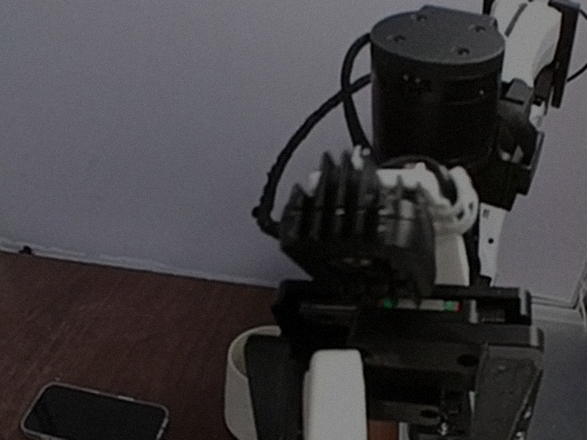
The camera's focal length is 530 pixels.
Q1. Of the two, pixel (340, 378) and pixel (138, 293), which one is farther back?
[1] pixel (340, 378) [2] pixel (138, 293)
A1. [2] pixel (138, 293)

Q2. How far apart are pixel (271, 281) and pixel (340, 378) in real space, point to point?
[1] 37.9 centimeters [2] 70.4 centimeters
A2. [2] 70.4 centimeters

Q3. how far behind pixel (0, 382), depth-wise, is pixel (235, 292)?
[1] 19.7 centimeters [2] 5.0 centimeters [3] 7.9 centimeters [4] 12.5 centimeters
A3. [1] 19.7 centimeters

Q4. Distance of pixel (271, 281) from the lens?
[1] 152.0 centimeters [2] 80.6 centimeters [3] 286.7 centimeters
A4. [2] 80.6 centimeters

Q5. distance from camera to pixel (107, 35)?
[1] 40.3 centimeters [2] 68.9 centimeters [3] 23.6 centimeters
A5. [2] 68.9 centimeters

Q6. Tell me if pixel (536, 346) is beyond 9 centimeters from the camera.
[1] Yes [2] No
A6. [1] Yes

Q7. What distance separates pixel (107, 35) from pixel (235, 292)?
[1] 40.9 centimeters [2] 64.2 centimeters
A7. [1] 40.9 centimeters

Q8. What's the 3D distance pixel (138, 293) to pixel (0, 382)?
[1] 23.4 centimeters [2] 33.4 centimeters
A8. [1] 23.4 centimeters

